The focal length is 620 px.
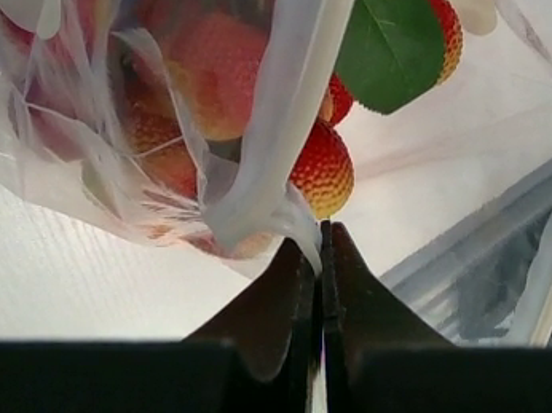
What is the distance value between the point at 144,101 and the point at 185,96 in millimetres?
23

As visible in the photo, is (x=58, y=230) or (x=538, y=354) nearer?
(x=538, y=354)

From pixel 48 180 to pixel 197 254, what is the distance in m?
0.100

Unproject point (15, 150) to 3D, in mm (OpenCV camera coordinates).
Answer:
(-119, -26, 295)

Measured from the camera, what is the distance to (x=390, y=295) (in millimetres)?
97

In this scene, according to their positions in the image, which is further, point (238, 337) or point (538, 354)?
point (238, 337)

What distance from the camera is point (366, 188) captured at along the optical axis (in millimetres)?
448

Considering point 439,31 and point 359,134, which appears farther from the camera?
point 359,134

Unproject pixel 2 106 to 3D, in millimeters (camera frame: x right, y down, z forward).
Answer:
(-121, -45, 283)

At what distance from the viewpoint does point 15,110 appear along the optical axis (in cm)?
28.3

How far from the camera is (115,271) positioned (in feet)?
1.141

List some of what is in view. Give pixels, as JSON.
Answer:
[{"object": "zipper", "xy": [326, 5]}]

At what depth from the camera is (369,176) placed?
447 millimetres

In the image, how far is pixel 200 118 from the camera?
19.3 centimetres

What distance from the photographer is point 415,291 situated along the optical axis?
1.658 ft

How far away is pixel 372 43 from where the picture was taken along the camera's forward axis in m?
0.174

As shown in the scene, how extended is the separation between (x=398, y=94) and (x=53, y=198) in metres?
0.196

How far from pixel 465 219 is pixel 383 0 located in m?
0.383
